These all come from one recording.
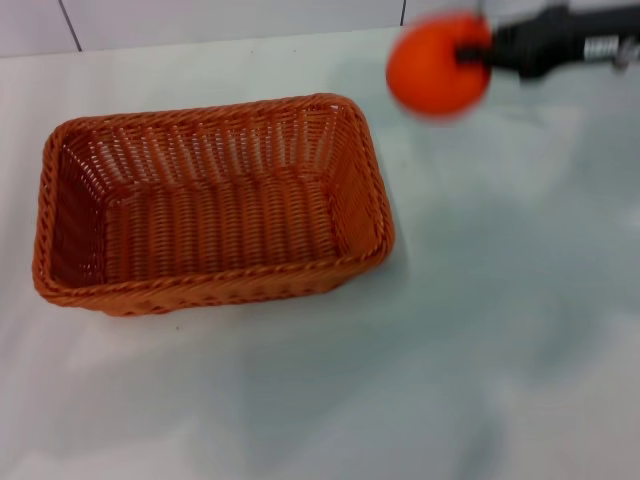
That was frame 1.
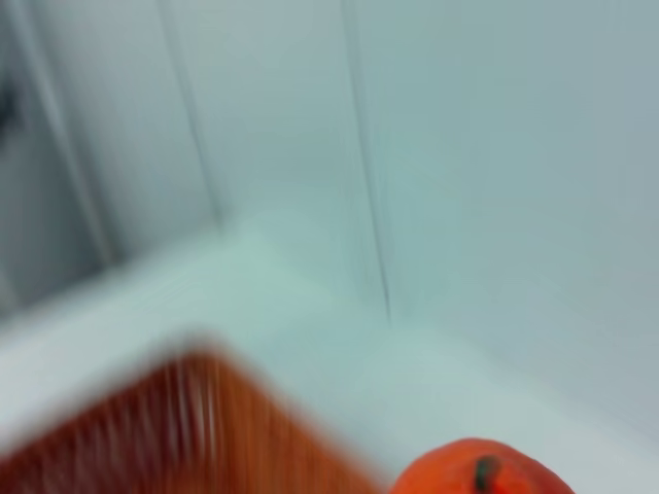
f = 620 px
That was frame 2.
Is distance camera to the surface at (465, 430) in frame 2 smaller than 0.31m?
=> No
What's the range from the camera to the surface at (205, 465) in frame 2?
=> 0.478m
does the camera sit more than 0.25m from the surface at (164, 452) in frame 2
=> Yes
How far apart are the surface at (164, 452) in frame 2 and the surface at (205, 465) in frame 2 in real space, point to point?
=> 0.033m
